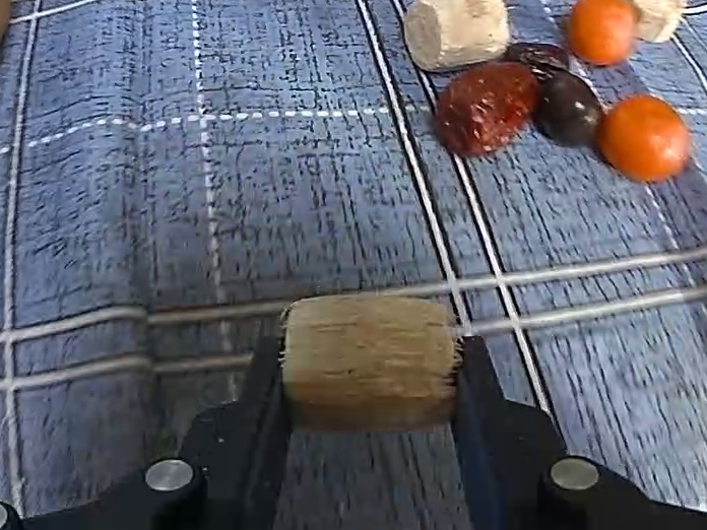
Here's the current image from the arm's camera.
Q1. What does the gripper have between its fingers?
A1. It has a pale tan, woody-looking chunk between its fingers.

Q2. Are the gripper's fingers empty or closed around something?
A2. They are closed around something.

Q3. In this picture, how far from the camera is the pale cylindrical chunk at [370, 362]?
A3. 10.6 cm

Q4. Guess how far the thing at [192, 157] is from the lens.
A4. 19.9 cm

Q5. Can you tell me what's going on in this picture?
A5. A black gripper has a pale tan chunk between its fingers above a blue patterned cloth, with a few orange, red, dark and pale items lying near the top right.

